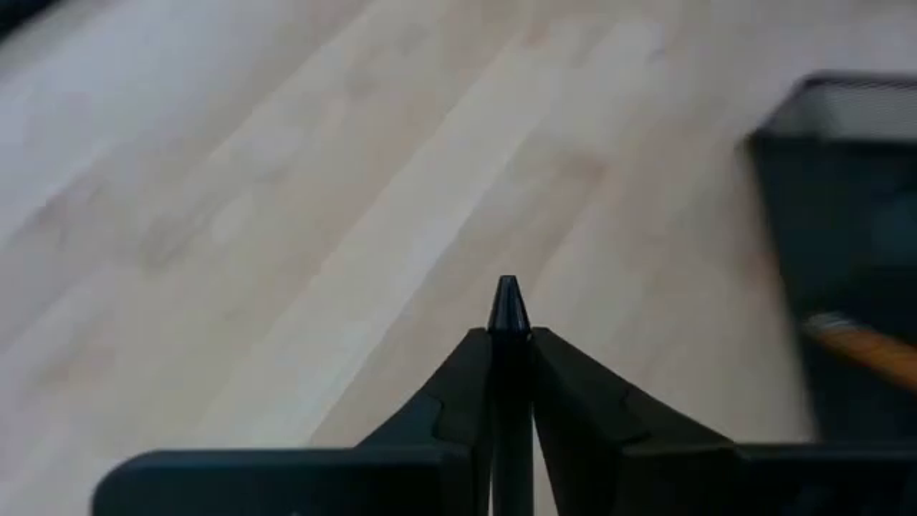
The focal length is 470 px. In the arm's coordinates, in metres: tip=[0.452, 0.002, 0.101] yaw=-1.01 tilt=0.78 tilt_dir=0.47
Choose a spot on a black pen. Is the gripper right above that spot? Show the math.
Black pen: at (509, 308)
Where the gripper would land: (505, 343)
Error right in the picture: about 0.000 m
Error up in the picture: about 0.006 m
Picture right, in the arm's axes = (cos(yaw), sin(yaw)) = (cos(-1.01), sin(-1.01)) = (0.532, -0.847)
Picture up, in the arm's axes = (-sin(yaw), cos(yaw)) = (0.847, 0.532)
Move = error right * picture right + error up * picture up = 0.000 * (0.532, -0.847) + 0.006 * (0.847, 0.532) = (0.005, 0.003) m
Target = tip + move = (0.452, 0.002) + (0.005, 0.003) = (0.457, 0.005) m
Distance to move = sqrt(0.005^2 + 0.003^2) = 0.006 m
Lined up (within 0.02 m)? 0.006 < 0.02, so yes
